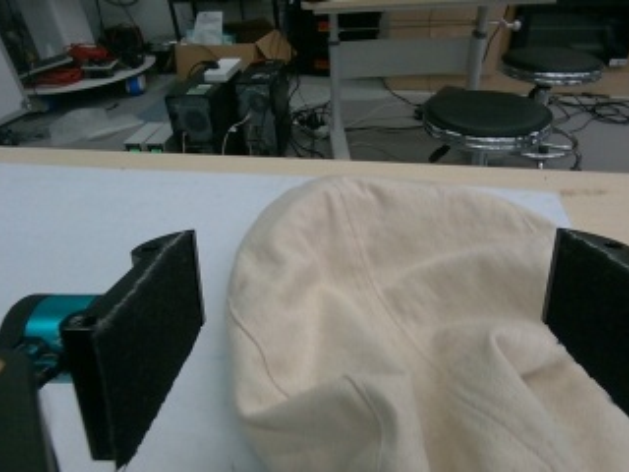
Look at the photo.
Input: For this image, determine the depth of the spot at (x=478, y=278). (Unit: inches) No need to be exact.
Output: 9
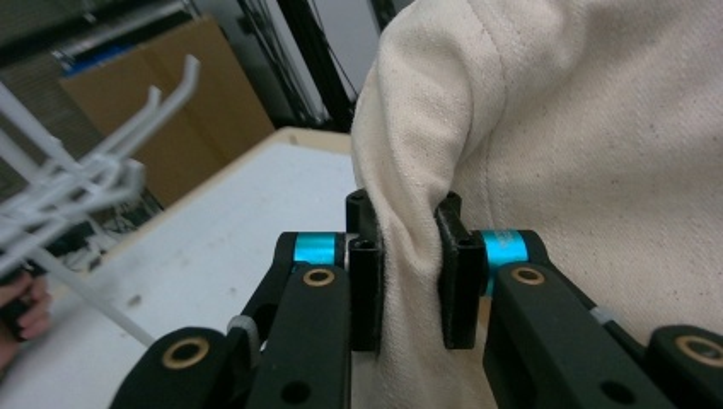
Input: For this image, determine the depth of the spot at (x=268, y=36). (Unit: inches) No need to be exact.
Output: 64
